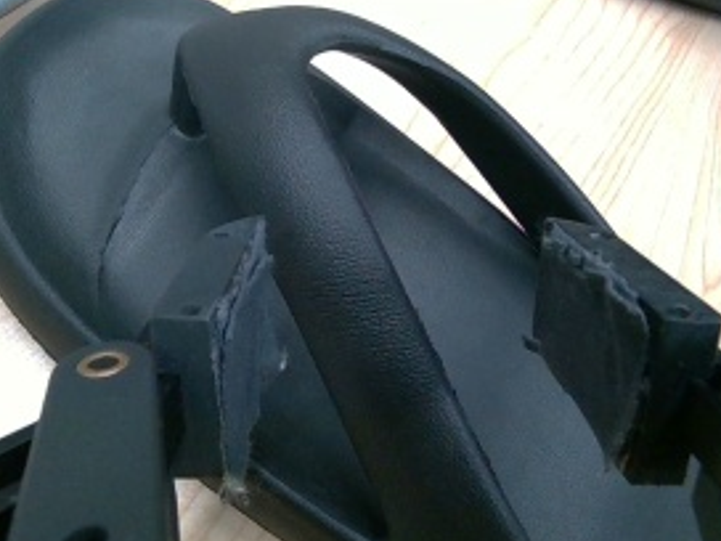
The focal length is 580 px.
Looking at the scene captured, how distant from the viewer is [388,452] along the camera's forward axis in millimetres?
118

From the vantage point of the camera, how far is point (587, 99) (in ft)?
0.797

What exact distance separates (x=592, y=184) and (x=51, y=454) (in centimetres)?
21.3

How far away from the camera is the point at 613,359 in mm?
84

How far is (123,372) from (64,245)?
9.0cm

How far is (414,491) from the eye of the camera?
118 millimetres

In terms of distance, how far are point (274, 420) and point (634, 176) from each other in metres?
0.180

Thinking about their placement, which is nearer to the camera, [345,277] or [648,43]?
[345,277]

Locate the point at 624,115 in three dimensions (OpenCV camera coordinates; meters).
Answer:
(0.112, -0.066, 0.245)

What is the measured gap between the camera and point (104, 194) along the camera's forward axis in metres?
0.153

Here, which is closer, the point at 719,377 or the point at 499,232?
the point at 719,377

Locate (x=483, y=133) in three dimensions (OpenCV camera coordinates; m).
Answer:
(0.033, -0.037, 0.155)

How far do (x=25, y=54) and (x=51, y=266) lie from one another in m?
0.069

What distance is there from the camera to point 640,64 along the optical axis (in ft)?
0.860

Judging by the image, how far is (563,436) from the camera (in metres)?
0.147

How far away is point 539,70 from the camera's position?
0.242 meters

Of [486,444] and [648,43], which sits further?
[648,43]

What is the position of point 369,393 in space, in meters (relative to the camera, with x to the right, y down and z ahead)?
(0.002, 0.025, 0.117)

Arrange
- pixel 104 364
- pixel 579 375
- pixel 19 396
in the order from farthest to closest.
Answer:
pixel 19 396 → pixel 579 375 → pixel 104 364

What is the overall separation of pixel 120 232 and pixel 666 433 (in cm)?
13.1

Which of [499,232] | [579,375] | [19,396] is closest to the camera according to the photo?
[579,375]

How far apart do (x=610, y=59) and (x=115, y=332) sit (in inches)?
9.35

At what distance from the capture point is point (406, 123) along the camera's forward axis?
211 mm
